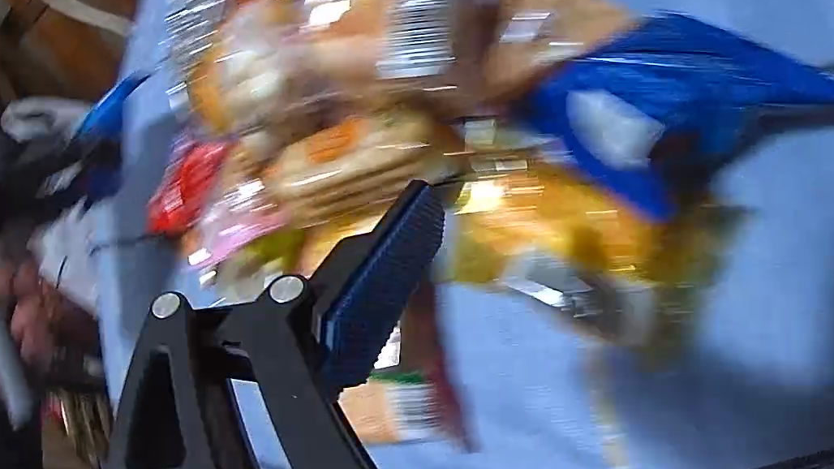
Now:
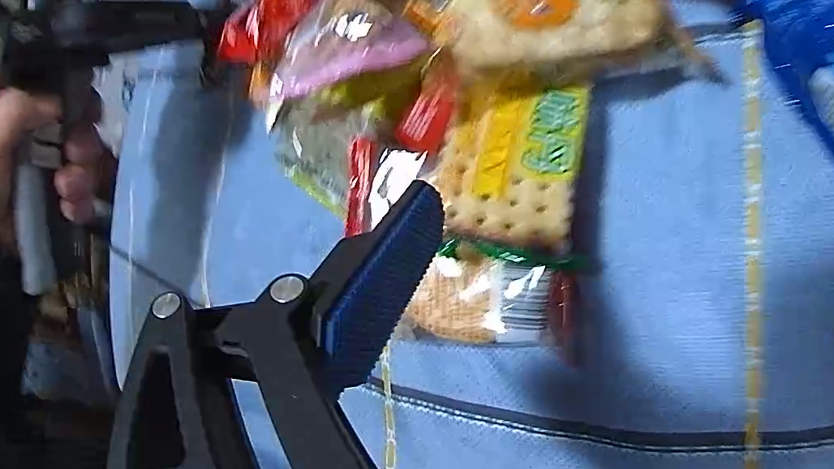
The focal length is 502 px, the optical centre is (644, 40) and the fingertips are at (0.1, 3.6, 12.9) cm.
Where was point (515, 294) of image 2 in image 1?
[405, 402]
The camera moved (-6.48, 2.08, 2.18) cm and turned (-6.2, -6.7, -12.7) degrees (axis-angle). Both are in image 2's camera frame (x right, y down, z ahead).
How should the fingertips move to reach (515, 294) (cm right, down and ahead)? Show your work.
Match in image 1: (405, 402)
Lens distortion: too large to triangulate
Depth by eye ~ 15.5 cm
Right of the camera ~ -4.5 cm
Down from the camera ~ 8.9 cm
Offset = (right, down, depth) - fingertips = (-4.5, 8.9, 15.5) - (0.1, 3.6, 12.9) = (-4.6, 5.3, 2.6) cm
Between the fingers? no
